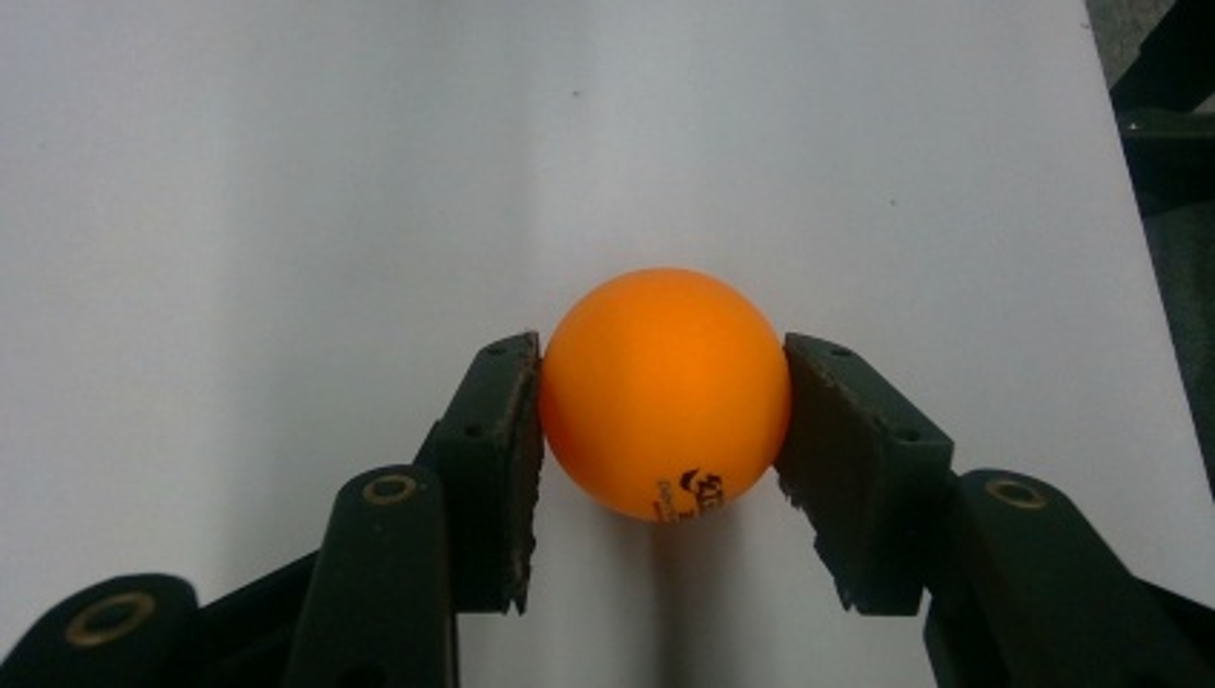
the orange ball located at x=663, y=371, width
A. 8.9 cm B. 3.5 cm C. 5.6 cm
B
